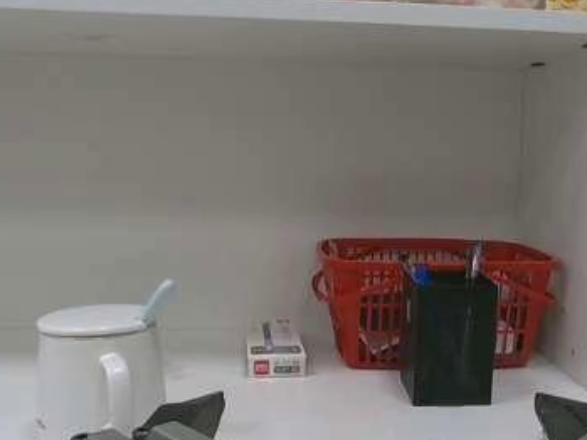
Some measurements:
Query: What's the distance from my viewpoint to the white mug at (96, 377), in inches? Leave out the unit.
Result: 17.4
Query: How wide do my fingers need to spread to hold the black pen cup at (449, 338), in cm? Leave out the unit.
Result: 7.7
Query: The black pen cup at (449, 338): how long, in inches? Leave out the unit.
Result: 5.3
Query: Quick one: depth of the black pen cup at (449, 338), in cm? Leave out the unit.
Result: 56.6
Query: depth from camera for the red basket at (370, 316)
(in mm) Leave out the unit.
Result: 651
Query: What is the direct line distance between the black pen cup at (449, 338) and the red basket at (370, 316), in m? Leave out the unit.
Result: 0.107
